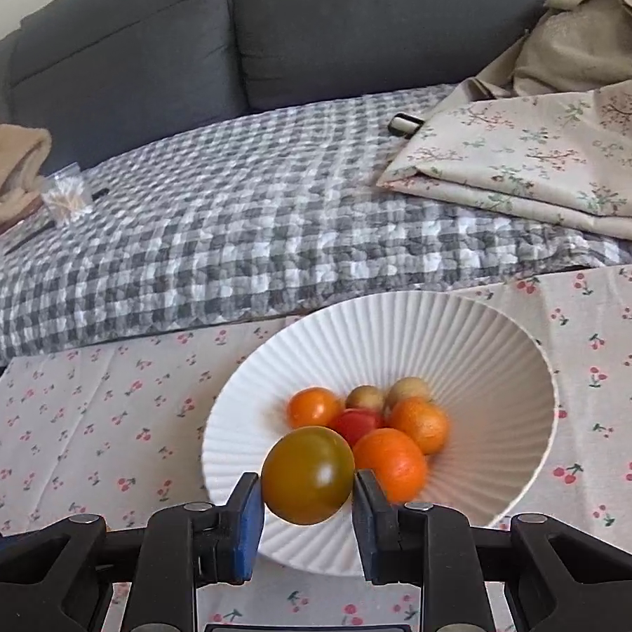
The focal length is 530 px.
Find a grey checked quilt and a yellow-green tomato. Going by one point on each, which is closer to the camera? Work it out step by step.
Grey checked quilt: at (256, 216), depth ≈ 50.2 cm
Yellow-green tomato: at (310, 466), depth ≈ 13.4 cm
Comparison: 13.4 < 50.2
Closer to the camera: yellow-green tomato
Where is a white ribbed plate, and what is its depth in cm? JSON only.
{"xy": [485, 371], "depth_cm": 31.8}
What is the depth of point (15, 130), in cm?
93.7
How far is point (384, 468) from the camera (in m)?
0.264
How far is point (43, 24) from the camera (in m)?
0.937
